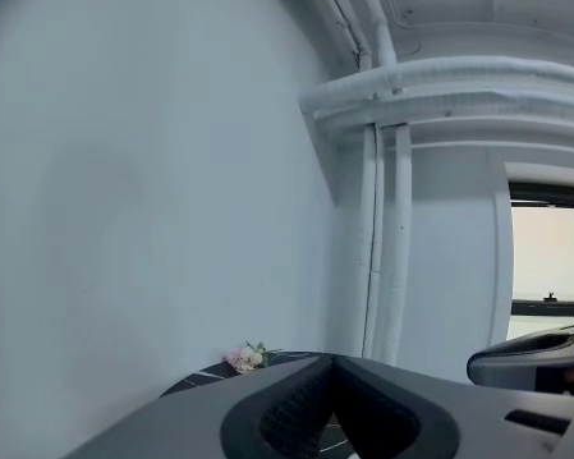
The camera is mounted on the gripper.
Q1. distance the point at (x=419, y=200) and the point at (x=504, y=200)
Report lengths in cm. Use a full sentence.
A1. Going straight from the point at (x=419, y=200) to the point at (x=504, y=200) covers 55.7 centimetres.

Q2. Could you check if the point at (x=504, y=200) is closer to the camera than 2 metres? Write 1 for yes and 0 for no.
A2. 1

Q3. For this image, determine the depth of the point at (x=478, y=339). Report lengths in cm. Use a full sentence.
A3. In camera coordinates, the point at (x=478, y=339) has a depth of 65.8 centimetres.

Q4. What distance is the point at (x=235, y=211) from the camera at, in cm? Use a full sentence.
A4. Relative to the camera, the point at (x=235, y=211) sits at a depth of 76.6 centimetres.

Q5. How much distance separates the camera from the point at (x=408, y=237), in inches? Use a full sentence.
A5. The z-distance from the camera to the point at (x=408, y=237) is 35.3 inches.

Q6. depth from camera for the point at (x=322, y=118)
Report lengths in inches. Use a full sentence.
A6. From the lens, the point at (x=322, y=118) is about 48.7 inches away.

